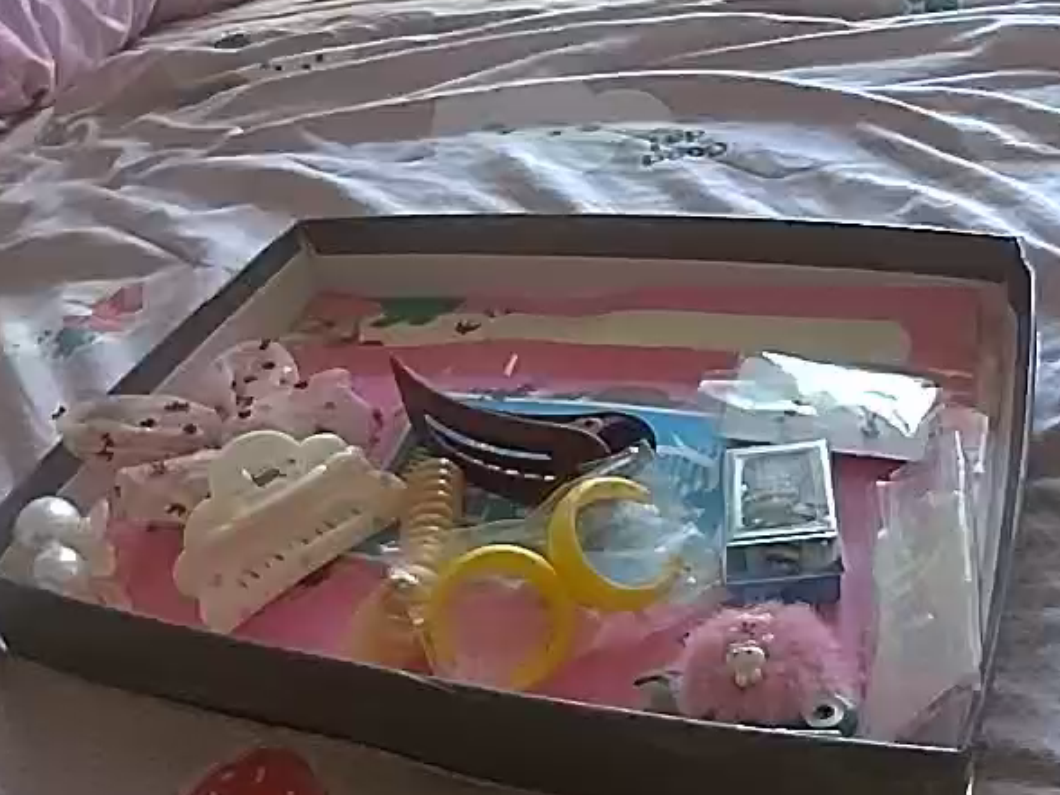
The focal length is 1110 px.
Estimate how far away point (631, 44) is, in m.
0.68
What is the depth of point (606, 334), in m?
0.42
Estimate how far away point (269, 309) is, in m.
0.45
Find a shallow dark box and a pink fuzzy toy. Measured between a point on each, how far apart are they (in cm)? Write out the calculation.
Shallow dark box: pixel (804, 786), depth: about 22.7 cm
Pink fuzzy toy: pixel (754, 666), depth: about 24.4 cm
Difference across the image: about 2.5 cm
Depth difference = 24.4 - 22.7 = 1.7 cm
Total distance = sqrt(difference across the image^2 + depth difference^2) = sqrt(2.5^2 + 1.7^2) = 3.0 cm
